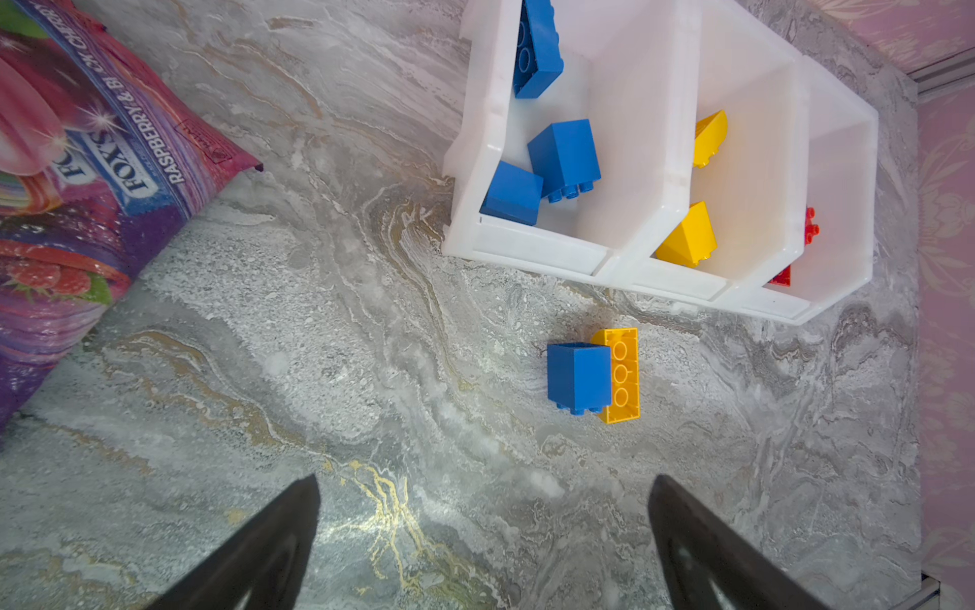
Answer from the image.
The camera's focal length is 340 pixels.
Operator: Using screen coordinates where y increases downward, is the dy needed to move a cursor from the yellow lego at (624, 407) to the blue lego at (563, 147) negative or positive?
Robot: negative
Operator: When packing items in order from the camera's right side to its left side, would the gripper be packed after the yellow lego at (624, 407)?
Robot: yes
